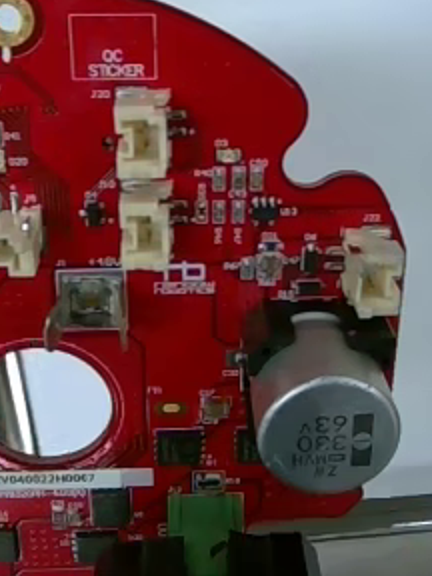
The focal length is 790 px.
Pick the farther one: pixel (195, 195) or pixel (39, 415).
Pixel (39, 415) is deeper.
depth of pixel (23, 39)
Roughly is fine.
94 mm from the camera.
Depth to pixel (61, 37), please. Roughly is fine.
The camera is 94 mm from pixel (61, 37).
